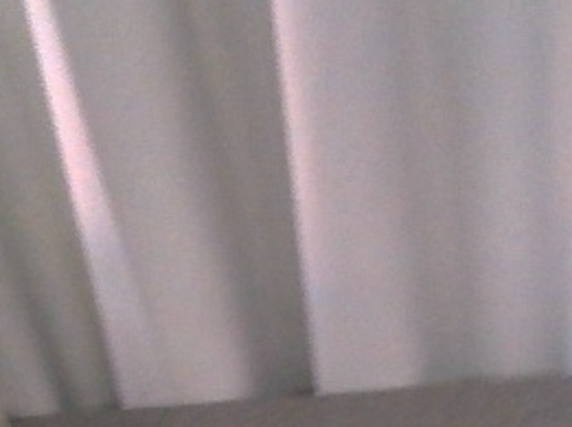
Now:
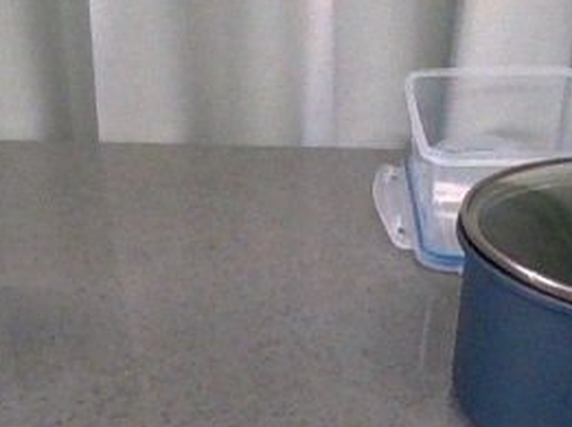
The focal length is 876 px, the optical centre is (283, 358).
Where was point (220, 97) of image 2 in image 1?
[463, 327]
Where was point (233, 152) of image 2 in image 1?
[491, 398]
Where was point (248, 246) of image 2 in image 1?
out of view
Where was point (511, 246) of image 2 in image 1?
out of view
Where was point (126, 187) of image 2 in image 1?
out of view
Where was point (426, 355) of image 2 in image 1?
out of view
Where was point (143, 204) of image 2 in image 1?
out of view
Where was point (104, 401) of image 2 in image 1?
out of view
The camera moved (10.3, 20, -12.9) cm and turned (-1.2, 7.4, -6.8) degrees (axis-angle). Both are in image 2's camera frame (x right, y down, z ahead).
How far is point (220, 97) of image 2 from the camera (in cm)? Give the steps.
In image 1: (463, 327)
Lens distortion: small
Without the rotation = (463, 327) rotated by (1.2, -7.4, 6.8) degrees = (351, 324)
Disparity in y = 324 - 97 = 227 px
Pixels from centre = 324 - 358 = -34 px
Depth = (focal length · move down - pixels from centre · move ahead) / disparity = (876 · 20 - (-34) · (-12.9)) / 227 = (17520 - 438.6) / 227 = 17081.4 / 227 = 75.2 cm
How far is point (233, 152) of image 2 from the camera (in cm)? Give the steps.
In image 1: (491, 398)
Lens distortion: small
Without the rotation = (491, 398) rotated by (1.2, -7.4, 6.8) degrees = (370, 396)
Disparity in y = 396 - 152 = 244 px
Pixels from centre = 396 - 358 = 38 px
Depth = (focal length · move down - pixels from centre · move ahead) / disparity = (876 · 20 - 38 · (-12.9)) / 244 = (17520 - (-490.2)) / 244 = 18010.2 / 244 = 73.8 cm
